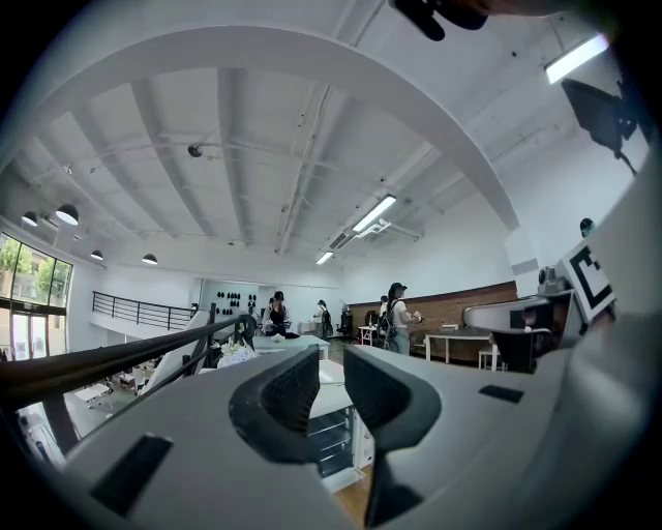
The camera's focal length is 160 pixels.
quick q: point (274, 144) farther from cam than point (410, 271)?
Nope.

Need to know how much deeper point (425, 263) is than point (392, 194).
Roughly 0.81 meters farther from the camera.

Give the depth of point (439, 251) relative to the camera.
3.02 meters or so.

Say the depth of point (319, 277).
6.43 meters.

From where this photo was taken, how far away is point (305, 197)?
It's about 3.27 meters away.

